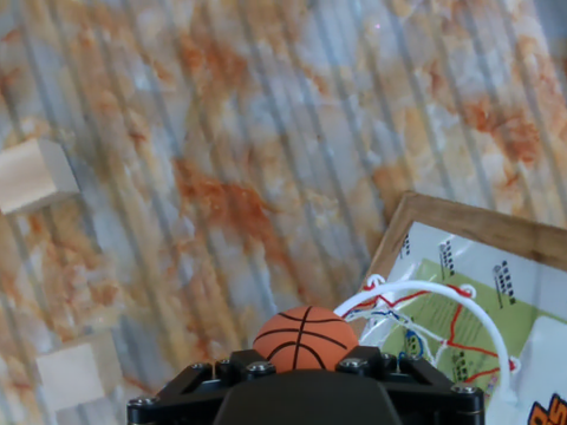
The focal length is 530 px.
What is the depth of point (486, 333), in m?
0.427
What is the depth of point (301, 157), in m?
0.612
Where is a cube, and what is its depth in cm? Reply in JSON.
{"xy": [30, 176], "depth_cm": 54.8}
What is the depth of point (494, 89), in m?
0.610
